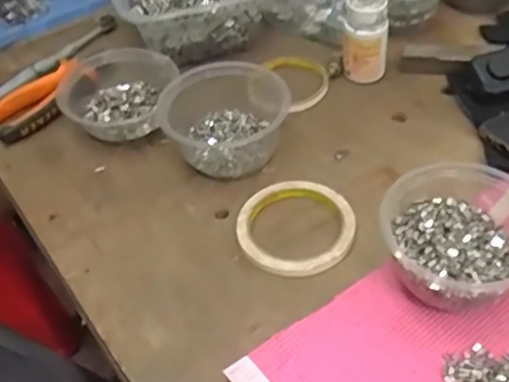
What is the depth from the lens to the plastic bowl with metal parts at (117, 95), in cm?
62.3
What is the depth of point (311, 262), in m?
0.521
